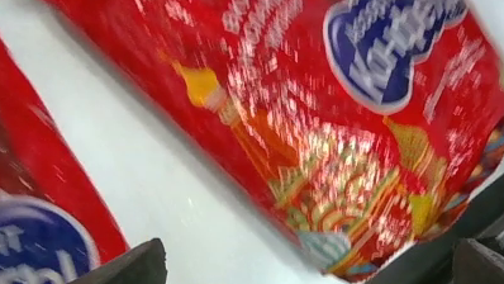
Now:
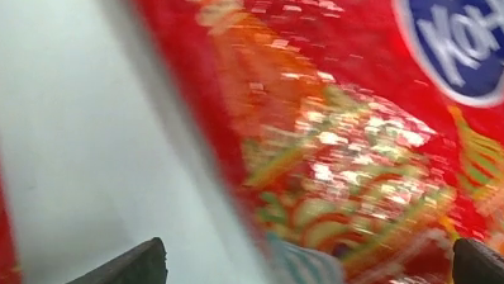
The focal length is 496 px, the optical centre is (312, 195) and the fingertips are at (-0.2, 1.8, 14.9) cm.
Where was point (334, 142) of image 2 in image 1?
[321, 165]
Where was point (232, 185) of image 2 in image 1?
[267, 209]
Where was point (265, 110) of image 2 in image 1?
[276, 160]
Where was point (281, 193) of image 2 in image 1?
[300, 205]
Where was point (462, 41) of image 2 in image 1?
[376, 69]
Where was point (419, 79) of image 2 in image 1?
[358, 107]
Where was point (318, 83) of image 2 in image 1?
[301, 132]
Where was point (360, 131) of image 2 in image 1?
[334, 153]
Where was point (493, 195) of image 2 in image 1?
[423, 161]
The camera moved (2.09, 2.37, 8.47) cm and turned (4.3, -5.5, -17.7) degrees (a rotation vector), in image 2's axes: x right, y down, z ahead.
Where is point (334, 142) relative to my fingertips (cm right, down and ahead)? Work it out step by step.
Same point in image 1: (321, 165)
Lens distortion: small
With the camera's turn undone = (321, 165) rotated by (-4.3, 5.5, 17.7) degrees = (371, 213)
Shift in y = 213 - 142 = 71 px
Pixels from centre = 213 - 195 = 18 px
Depth = (focal length * move down - pixels from centre * move ahead) / shift = (496 * 2.37 - 18 * 8.47) / 71 = (1175.52 - 152.46) / 71 = 1023.06 / 71 = 14.4 cm
Right of the camera = (x - centre x) * depth / focal length = (334 - 312) * 14.4 / 496 = 0.6 cm
Down from the camera = (y - centre y) * depth / focal length = (142 - 195) * 14.4 / 496 = -1.5 cm
From the fingertips = (right, down, depth) - fingertips = (0.6, -1.5, 14.4) - (-0.2, 1.8, 14.9) = (0.8, -3.3, -0.5) cm
Between the fingers? no
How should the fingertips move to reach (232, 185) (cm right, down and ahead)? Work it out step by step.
Same point in image 1: (267, 209)
Lens distortion: small
With the camera's turn undone = (267, 209) rotated by (-4.3, 5.5, 17.7) degrees = (306, 239)
Shift in x = 306 - 232 = 74 px
Pixels from centre = 306 - 312 = -6 px
Depth = (focal length * move right - pixels from centre * move ahead) / shift = (496 * 2.09 - (-6) * 8.47) / 74 = (1036.64 - (-50.82)) / 74 = 1087.46 / 74 = 14.7 cm
Right of the camera = (x - centre x) * depth / focal length = (232 - 312) * 14.7 / 496 = -2.4 cm
Down from the camera = (y - centre y) * depth / focal length = (185 - 195) * 14.7 / 496 = -0.3 cm
From the fingertips = (right, down, depth) - fingertips = (-2.4, -0.3, 14.7) - (-0.2, 1.8, 14.9) = (-2.2, -2.1, -0.2) cm
Between the fingers? maybe
